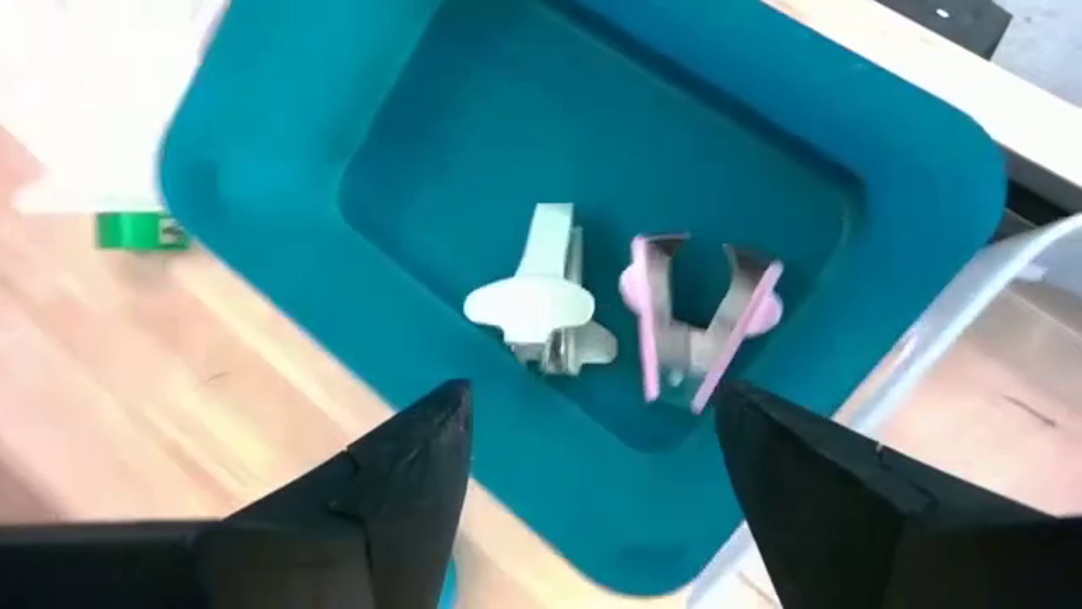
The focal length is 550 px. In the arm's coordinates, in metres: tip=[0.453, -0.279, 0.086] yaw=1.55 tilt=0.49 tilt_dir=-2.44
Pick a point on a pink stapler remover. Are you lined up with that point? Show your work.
Pink stapler remover: at (672, 345)
Where the gripper would land: (655, 367)
Error right in the image ≈ 0.005 m
Error up in the image ≈ 0.007 m
Image right, in the arm's axes = (cos(yaw), sin(yaw)) = (cos(1.55), sin(1.55)) = (0.021, 1.000)
Image up, in the arm's axes = (-sin(yaw), cos(yaw)) = (-1.000, 0.021)
Move = error right × image right + error up × image up = 0.005 × (0.021, 1.000) + 0.007 × (-1.000, 0.021) = (-0.007, 0.005) m
Target = tip + move = (0.453, -0.279) + (-0.007, 0.005) = (0.446, -0.274) m
Length of the move = √((-0.007)² + 0.005²) = 0.009 m
Lined up (within 0.02 m)? 0.009 < 0.02, so yes
